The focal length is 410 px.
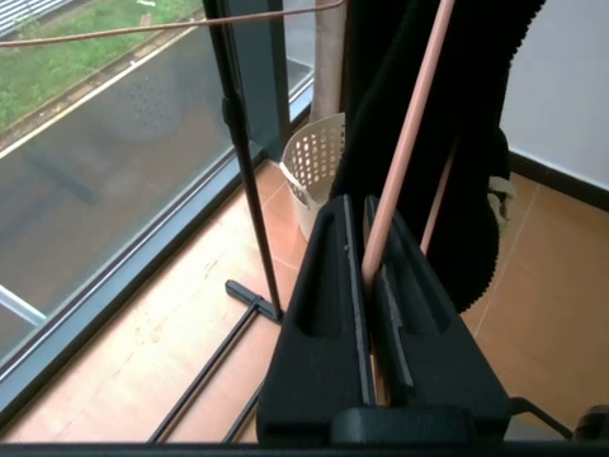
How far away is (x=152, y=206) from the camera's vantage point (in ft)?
4.54

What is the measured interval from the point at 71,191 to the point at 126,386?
545 mm

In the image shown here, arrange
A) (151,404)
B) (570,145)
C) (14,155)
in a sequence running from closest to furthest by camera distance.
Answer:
(14,155)
(151,404)
(570,145)

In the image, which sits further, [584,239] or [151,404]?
[584,239]

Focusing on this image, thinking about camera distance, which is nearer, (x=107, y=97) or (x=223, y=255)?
(x=107, y=97)

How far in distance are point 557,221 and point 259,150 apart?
3.732 ft

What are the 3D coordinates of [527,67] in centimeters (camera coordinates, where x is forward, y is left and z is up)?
(127.6, -71.7, 51.7)

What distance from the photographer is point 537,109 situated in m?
1.35

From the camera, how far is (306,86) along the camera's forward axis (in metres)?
1.74

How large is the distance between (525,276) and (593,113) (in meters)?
0.56

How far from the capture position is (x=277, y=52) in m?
1.22

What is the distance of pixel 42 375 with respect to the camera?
1142mm

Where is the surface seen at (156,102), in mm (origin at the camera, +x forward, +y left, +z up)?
(1194, 416, 359)

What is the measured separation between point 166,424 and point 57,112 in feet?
2.66

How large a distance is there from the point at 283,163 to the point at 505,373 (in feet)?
2.84

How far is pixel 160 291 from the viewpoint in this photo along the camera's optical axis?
4.333ft

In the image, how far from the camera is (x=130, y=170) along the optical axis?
1.23m

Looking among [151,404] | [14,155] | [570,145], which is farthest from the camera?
[570,145]

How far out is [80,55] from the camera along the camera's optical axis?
3.121ft

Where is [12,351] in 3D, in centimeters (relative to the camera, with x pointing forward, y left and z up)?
(115.7, 79.3, -33.4)

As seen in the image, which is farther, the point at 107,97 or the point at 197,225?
the point at 197,225

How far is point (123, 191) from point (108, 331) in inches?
16.50

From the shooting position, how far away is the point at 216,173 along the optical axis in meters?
1.54
